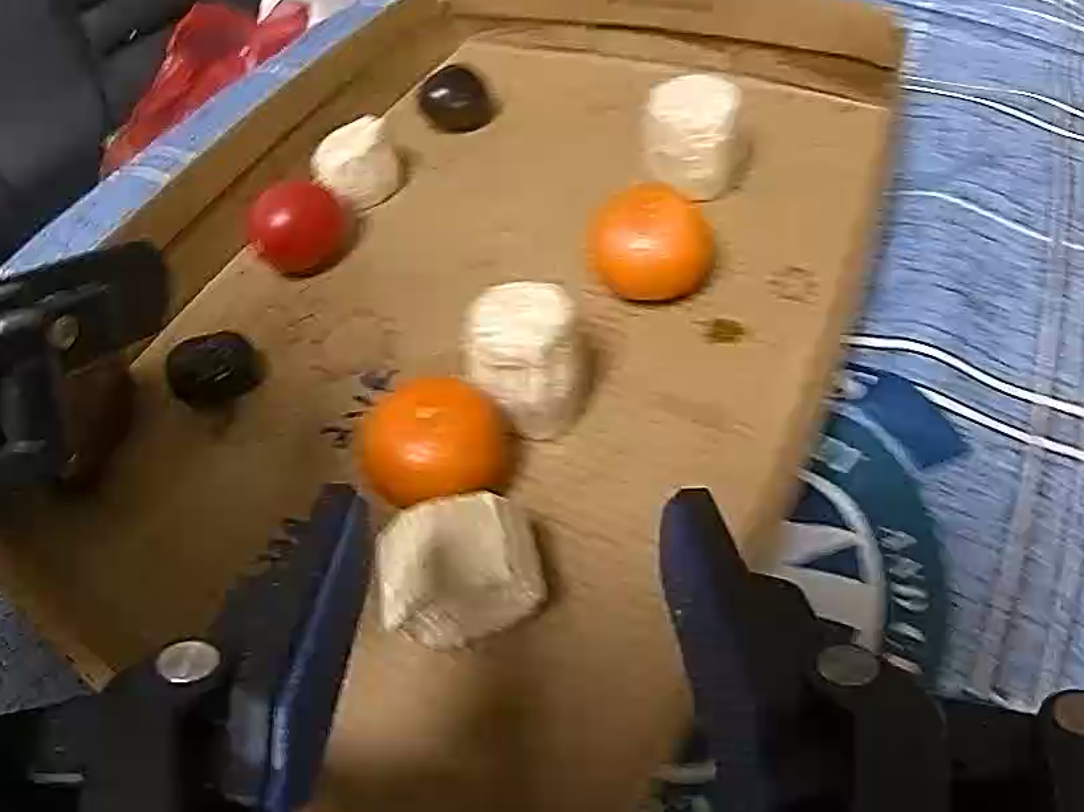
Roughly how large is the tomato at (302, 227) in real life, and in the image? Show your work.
True span ≈ 3.2 cm
Opposite edges: (247, 227), (347, 227)
Span in pixels = 347 - 247 = 100 px
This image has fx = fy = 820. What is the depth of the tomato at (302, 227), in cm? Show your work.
Distance from the camera = focal length · true span / span in pixels = 820 · 3.2 / 100 = 26.2 cm
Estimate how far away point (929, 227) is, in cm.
23.2
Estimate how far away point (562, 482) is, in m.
0.190
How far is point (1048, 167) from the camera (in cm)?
24.4
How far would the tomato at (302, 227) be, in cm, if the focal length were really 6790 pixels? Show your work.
Distance from the camera = focal length · true span / span in pixels = 6790 · 3.2 / 100 = 217.3 cm
